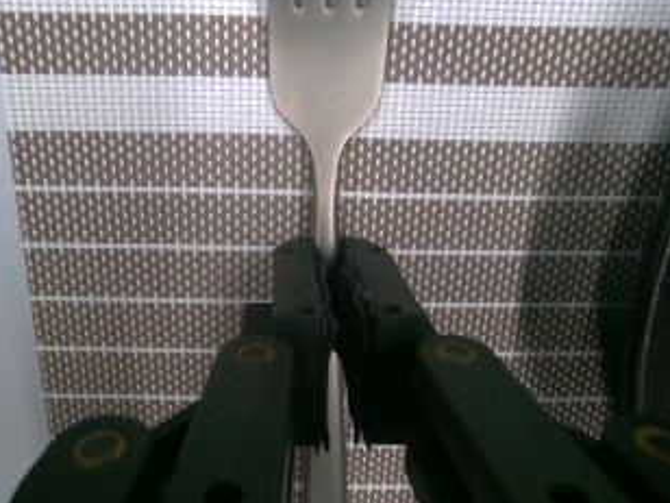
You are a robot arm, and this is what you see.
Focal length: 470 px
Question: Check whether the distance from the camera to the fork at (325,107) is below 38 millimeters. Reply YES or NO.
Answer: NO.

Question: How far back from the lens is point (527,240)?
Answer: 112 millimeters.

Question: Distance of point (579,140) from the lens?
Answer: 107 millimeters.

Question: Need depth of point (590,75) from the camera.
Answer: 103 millimeters.

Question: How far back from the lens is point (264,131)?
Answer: 97 millimeters.

